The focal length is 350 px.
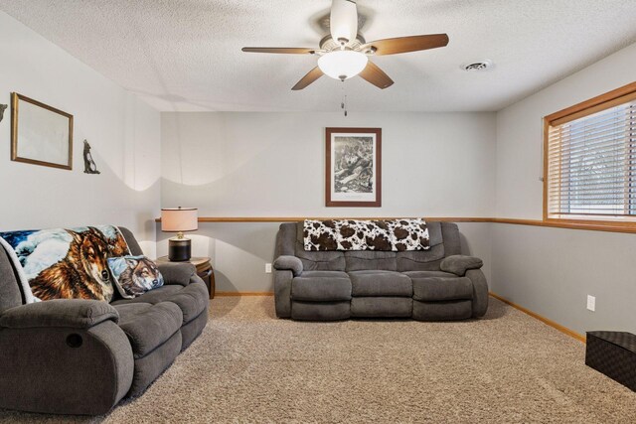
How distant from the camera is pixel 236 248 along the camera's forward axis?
14.4ft

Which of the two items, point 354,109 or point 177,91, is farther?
point 354,109

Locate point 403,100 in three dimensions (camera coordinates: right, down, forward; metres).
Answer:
(0.98, -1.26, 3.96)

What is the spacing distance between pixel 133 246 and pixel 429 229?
3109 millimetres

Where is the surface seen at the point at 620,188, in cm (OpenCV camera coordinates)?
(234, -18, 270)

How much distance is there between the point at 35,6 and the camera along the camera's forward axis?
2.16 m

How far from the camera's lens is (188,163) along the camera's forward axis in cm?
443

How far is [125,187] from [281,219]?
176 cm

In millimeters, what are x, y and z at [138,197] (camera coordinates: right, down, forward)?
(-2031, -169, 3945)

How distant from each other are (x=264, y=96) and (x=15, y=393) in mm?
3122

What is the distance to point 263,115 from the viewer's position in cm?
442

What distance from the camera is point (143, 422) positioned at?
5.89 feet

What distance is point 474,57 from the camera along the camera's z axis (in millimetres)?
2787

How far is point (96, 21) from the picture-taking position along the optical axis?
7.56ft

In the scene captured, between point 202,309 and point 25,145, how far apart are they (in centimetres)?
171

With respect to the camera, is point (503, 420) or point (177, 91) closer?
point (503, 420)

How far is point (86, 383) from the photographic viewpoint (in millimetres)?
1731

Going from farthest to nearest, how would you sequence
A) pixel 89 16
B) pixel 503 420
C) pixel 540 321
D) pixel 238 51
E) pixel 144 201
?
pixel 144 201 > pixel 540 321 > pixel 238 51 > pixel 89 16 > pixel 503 420

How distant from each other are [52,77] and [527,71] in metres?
3.90

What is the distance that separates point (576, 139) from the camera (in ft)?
10.3

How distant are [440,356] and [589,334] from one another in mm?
1021

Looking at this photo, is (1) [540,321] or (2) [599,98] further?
(1) [540,321]

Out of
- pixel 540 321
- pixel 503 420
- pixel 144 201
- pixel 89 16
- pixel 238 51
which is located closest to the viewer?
pixel 503 420
